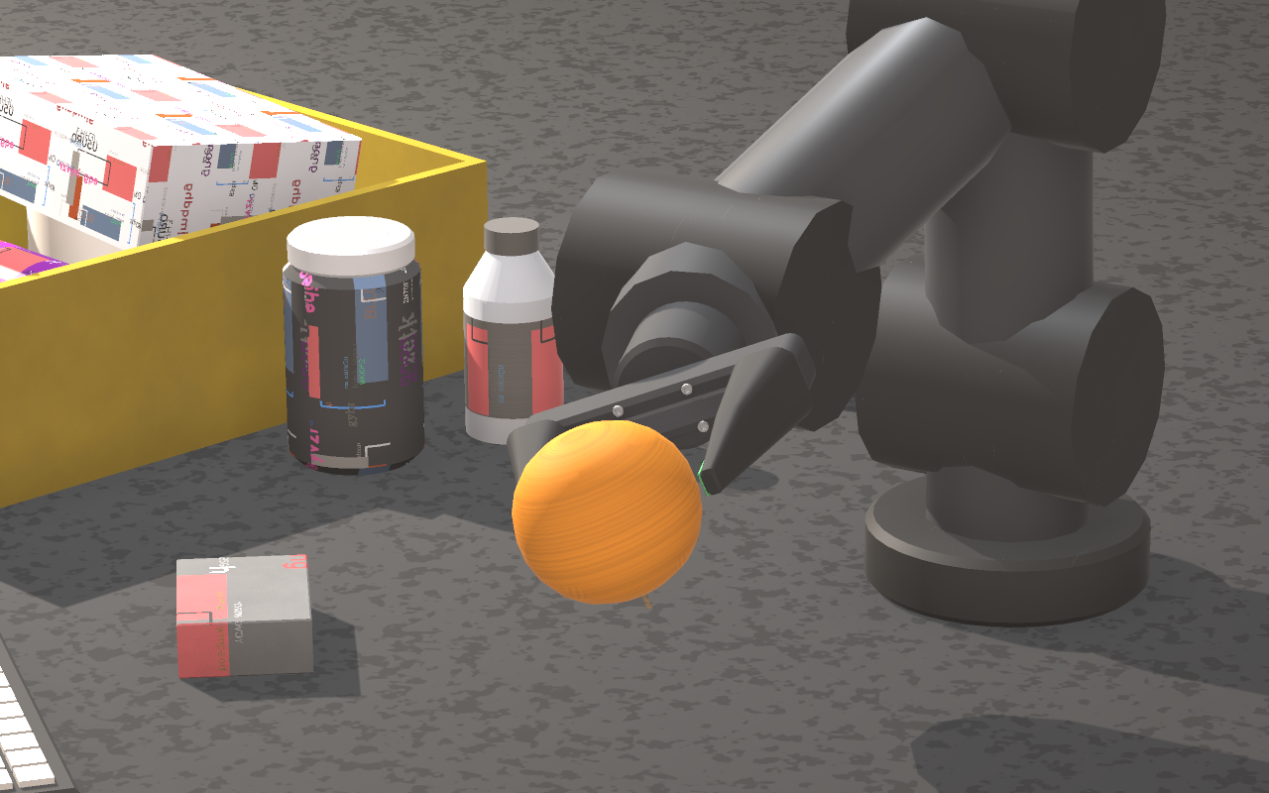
What would you say the width of the jar is? Measure in meters.
Answer:
0.07 m.
Estimate the camera's range to the bottle at pixel (510, 333). Measure in meters.
Answer:
2.57 m.
Sanity check: how long is the jar really? Measure in meters.
Answer:
0.14 m.
